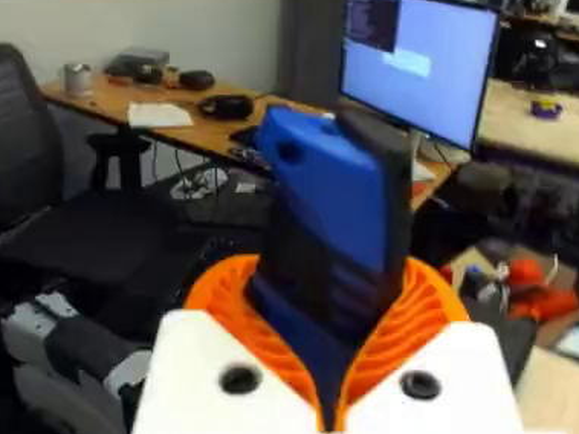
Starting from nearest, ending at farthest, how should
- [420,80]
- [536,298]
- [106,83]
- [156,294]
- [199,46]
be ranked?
1. [156,294]
2. [536,298]
3. [420,80]
4. [106,83]
5. [199,46]

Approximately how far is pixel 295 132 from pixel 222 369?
67 millimetres

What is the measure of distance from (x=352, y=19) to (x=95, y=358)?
143.2cm

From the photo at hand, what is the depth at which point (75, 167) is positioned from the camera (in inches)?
103.32

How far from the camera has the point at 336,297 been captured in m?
0.17

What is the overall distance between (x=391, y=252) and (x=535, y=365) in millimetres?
788

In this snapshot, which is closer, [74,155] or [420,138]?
[420,138]

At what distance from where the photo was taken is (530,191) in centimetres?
274.7

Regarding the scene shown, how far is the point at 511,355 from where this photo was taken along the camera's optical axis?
77.6 cm

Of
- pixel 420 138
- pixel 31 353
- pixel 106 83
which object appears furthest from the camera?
pixel 106 83

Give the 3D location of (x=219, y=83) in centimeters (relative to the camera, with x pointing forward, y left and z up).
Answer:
(233.1, 29.0, 55.5)

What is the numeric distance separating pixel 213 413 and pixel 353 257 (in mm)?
61

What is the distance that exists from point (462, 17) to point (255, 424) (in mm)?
1386

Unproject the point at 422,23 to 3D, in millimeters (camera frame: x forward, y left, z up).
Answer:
(1447, -347, 505)

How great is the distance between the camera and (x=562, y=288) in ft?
3.73

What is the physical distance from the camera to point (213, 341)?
148 millimetres

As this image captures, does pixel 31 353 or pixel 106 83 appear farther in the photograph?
pixel 106 83

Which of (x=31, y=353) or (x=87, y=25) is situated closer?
(x=31, y=353)

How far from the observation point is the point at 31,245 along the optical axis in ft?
5.85

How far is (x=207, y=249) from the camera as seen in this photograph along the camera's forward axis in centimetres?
107.0

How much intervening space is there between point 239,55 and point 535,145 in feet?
6.04

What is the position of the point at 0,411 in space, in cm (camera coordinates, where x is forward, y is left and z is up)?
(184.1, 93.6, -63.4)

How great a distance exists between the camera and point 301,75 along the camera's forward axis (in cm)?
343.2
